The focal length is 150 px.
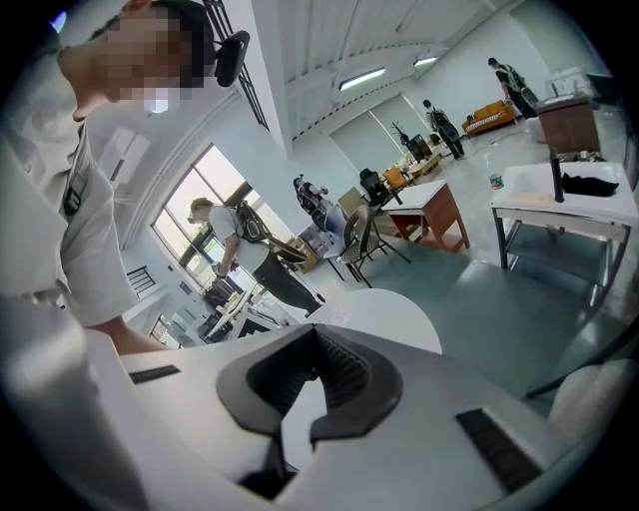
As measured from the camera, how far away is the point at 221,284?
4.069 m

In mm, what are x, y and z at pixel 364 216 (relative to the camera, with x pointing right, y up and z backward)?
(442, 328, -1349)

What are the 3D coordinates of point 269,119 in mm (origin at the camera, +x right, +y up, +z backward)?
(-838, 2310, -2080)

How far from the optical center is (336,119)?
337.3 cm

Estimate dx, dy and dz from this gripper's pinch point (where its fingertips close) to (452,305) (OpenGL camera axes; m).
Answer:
(0.878, -0.298, -0.643)

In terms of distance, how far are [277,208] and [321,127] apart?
8.296 ft

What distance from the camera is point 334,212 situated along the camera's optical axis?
182.2cm

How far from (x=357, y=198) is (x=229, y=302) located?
15.443 ft

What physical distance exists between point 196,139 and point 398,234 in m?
5.570

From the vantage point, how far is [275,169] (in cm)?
355.6

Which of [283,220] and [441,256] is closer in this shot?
[441,256]

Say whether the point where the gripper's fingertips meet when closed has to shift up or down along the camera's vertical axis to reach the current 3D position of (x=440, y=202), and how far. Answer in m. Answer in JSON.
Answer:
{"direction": "up", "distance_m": 0.468}

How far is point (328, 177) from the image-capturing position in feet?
12.117

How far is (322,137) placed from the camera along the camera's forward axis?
346.5 centimetres

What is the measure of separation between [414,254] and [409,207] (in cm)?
51.0

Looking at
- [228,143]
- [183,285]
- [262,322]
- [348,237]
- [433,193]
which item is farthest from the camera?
[183,285]

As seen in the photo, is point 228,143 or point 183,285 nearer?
point 228,143

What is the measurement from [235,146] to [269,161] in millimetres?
1096

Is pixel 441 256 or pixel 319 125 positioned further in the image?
pixel 319 125

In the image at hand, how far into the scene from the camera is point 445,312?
29.64 inches

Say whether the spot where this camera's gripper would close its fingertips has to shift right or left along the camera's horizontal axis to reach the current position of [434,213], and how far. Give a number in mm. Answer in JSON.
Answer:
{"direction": "right", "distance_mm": 978}

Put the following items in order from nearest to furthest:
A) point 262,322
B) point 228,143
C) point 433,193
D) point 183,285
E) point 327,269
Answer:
point 262,322
point 433,193
point 327,269
point 228,143
point 183,285

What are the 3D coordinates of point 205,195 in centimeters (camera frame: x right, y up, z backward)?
(-330.5, 166.5, -372.7)

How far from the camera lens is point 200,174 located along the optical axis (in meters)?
3.557

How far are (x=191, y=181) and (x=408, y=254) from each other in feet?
18.644

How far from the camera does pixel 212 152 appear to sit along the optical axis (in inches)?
136.50

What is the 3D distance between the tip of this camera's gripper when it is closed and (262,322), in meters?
0.123
